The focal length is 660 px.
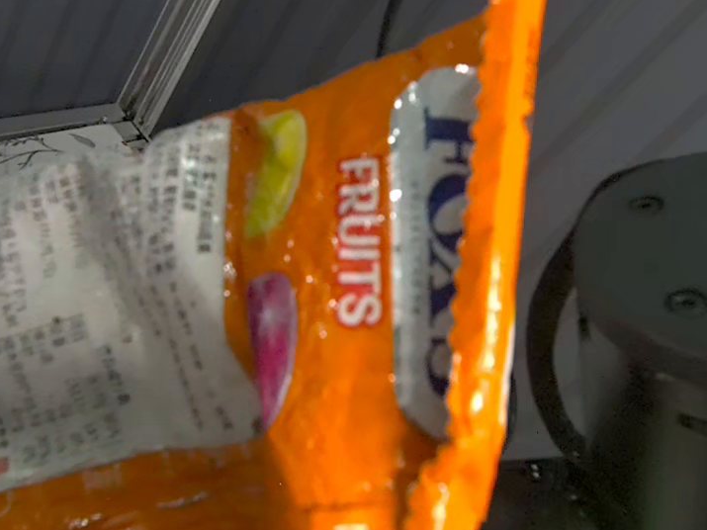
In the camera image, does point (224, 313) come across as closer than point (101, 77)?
Yes

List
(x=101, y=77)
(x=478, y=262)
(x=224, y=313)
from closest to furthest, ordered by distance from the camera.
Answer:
(x=478, y=262)
(x=224, y=313)
(x=101, y=77)

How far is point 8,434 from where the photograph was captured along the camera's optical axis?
98 mm

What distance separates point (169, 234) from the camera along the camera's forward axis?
94 millimetres

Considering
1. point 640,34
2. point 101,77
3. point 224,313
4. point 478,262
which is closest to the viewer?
point 478,262

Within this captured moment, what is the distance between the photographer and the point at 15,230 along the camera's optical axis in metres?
0.098

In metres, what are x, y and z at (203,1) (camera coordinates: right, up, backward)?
(-0.171, 0.280, -0.740)

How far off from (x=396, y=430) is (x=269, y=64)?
70.3cm

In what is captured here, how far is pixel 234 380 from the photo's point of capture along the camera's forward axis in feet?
0.304

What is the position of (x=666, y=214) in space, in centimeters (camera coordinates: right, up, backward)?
(5.6, 0.9, -12.2)

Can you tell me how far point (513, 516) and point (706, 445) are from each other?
0.063 metres

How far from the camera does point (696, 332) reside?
0.102 meters

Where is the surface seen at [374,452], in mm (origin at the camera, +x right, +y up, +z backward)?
(2, -18, -71)

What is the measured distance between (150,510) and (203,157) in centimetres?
4.8

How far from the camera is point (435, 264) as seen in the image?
0.074 meters

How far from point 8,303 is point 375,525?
63 mm

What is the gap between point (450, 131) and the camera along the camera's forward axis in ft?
0.253

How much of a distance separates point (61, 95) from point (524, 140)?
76.9 centimetres

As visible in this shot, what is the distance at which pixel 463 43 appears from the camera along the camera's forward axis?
0.257ft

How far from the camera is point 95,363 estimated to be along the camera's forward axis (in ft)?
0.316

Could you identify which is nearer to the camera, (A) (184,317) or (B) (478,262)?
(B) (478,262)

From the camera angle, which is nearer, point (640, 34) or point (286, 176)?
point (286, 176)

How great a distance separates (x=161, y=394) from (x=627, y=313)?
7.2 cm
